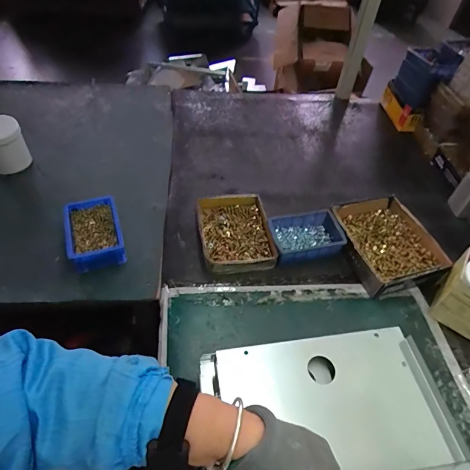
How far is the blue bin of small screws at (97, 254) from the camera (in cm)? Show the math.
Endpoints: (85, 200), (98, 268)
True span: about 13.5 cm
Span in the image = sqrt((98 - 85)^2 + (268 - 200)^2) = 69 px
Focal length: about 350 px
Distance = focal length * true span / span in the image = 350 * 13.5 / 69 = 68.5 cm
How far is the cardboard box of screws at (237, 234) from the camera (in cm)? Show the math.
Endpoints: (199, 234), (271, 234)
True span: about 15.2 cm
Span in the image = 271 - 199 = 72 px
Distance = focal length * true span / span in the image = 350 * 15.2 / 72 = 73.9 cm
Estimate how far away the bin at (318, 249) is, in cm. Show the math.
Endpoints: (274, 241), (342, 230)
True span: about 14.2 cm
Span in the image = sqrt((342 - 274)^2 + (241 - 230)^2) = 69 px
Distance = focal length * true span / span in the image = 350 * 14.2 / 69 = 72.0 cm
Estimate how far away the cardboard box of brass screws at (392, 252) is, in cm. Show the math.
Endpoints: (367, 199), (401, 289)
True span: about 20.2 cm
Span in the image = sqrt((401 - 367)^2 + (289 - 199)^2) = 96 px
Distance = focal length * true span / span in the image = 350 * 20.2 / 96 = 73.6 cm
